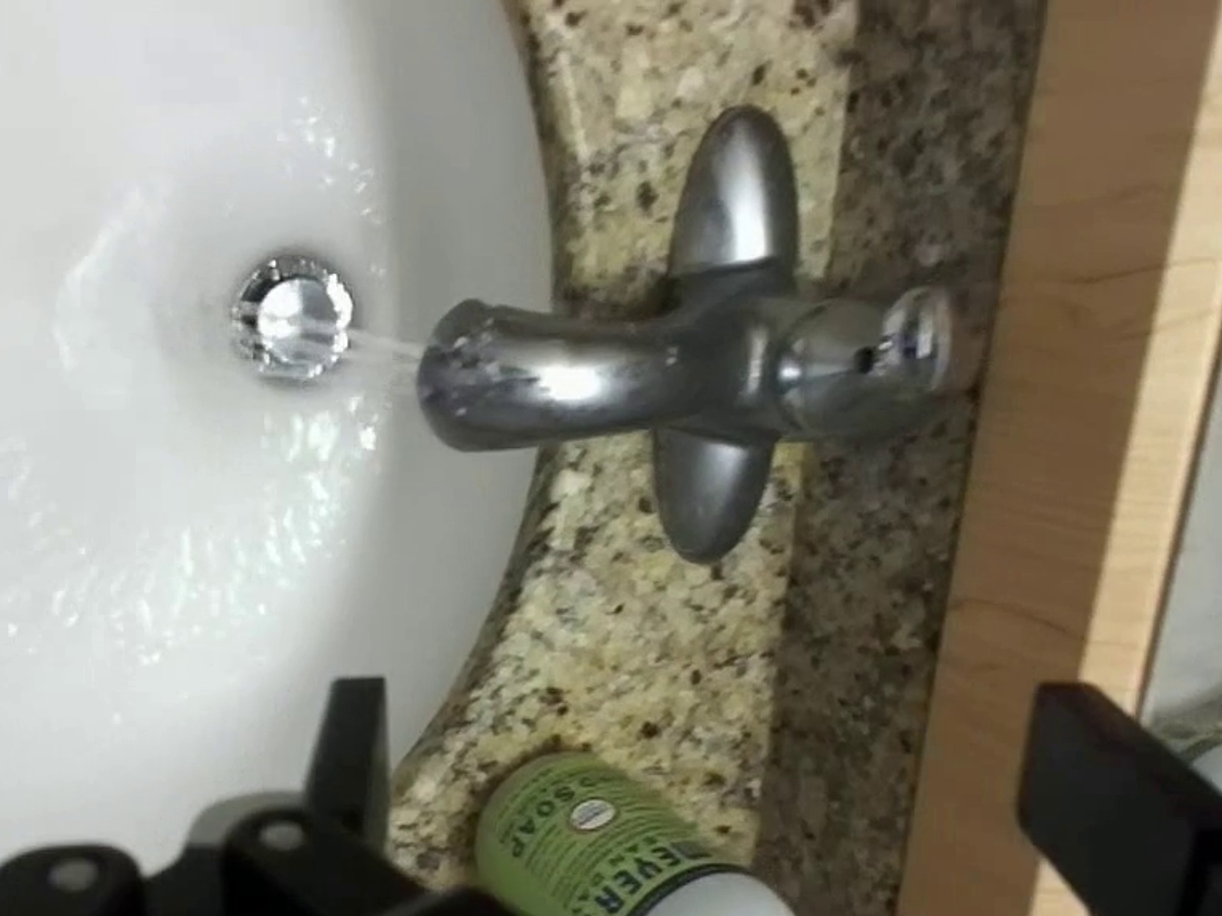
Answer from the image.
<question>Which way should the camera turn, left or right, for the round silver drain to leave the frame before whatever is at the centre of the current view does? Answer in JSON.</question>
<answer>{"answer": "right"}</answer>
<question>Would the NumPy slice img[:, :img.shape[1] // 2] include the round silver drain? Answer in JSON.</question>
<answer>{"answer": "yes"}</answer>
